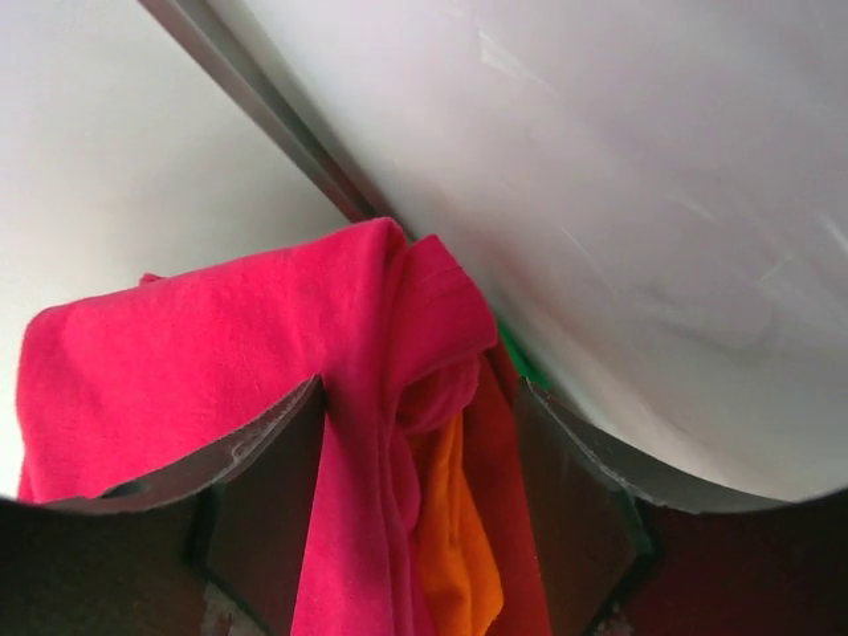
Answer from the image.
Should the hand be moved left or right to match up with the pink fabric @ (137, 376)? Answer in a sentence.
From the hand's current position, the pink fabric @ (137, 376) is to the left.

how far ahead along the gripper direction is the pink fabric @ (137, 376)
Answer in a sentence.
Moving straight along its axis, the tool tip reaches the level of the pink fabric @ (137, 376) after 2.1 centimeters.

